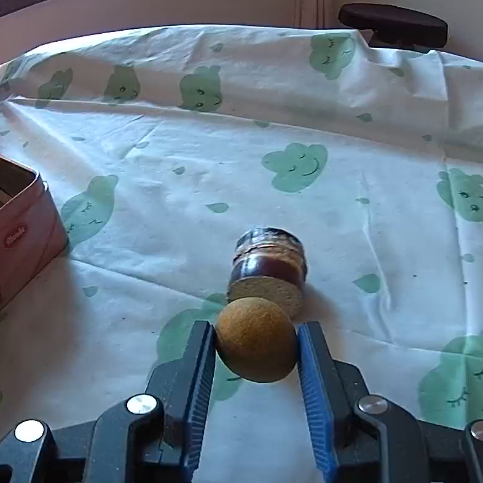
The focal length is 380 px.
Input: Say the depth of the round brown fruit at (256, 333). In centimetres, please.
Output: 11.0 cm
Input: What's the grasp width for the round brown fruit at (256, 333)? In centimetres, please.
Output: 2.4 cm
